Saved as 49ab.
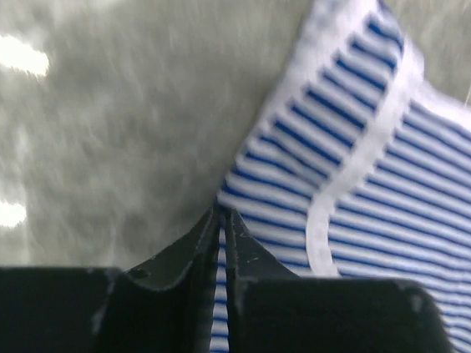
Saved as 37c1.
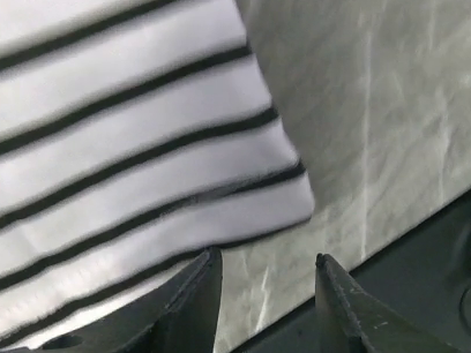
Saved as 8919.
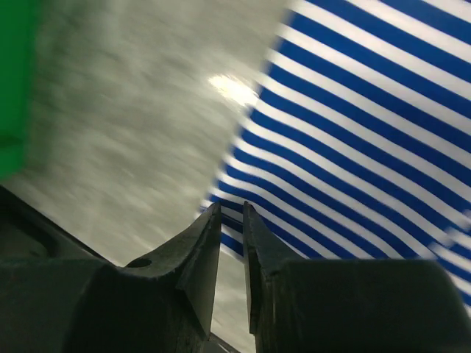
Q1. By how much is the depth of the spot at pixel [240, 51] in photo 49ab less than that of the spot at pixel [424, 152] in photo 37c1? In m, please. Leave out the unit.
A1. 0.030

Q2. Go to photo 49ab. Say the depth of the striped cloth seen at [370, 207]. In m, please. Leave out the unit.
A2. 0.191

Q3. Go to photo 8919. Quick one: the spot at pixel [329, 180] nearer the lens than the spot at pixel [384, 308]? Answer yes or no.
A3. No

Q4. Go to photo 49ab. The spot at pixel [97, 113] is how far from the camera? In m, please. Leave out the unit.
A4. 0.126

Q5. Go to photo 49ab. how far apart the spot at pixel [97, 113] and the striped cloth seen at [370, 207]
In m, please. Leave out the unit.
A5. 0.154

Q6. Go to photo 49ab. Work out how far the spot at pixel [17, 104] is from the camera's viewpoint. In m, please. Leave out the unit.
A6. 0.115

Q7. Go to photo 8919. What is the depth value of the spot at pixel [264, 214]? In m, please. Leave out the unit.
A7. 0.152

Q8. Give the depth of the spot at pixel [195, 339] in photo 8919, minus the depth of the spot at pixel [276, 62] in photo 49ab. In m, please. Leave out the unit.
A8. -0.053

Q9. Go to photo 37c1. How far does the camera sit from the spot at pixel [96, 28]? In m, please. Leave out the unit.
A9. 0.123

